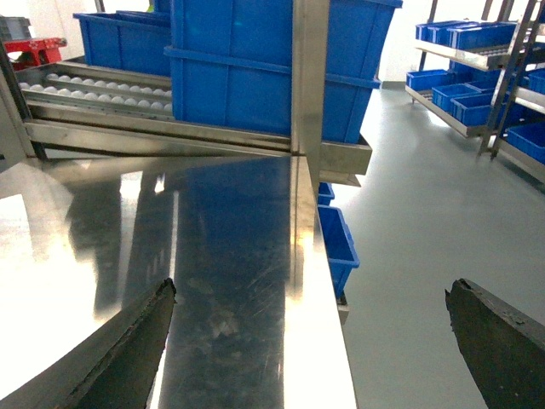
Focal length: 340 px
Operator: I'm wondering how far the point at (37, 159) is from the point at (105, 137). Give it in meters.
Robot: About 0.156 meters, straight-line.
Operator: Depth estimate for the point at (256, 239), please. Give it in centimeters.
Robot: I'd say 48.7 centimeters.
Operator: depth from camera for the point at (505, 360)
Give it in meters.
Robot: Estimated at 0.077 meters.
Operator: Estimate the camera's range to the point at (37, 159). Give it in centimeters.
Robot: The point at (37, 159) sits about 74.5 centimeters away.
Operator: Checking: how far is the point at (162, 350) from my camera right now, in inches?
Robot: It's about 3.7 inches away.
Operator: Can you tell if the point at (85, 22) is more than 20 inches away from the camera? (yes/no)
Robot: yes
